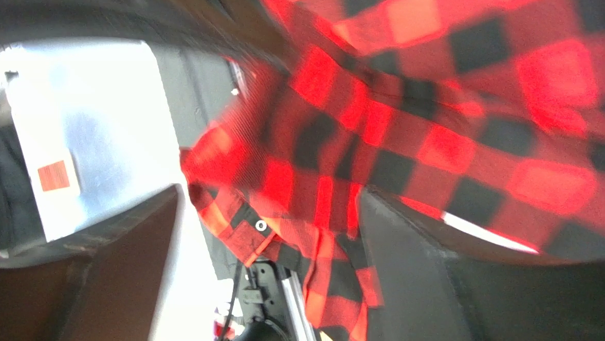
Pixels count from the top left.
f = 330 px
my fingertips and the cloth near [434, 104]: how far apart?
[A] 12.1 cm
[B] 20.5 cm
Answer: B
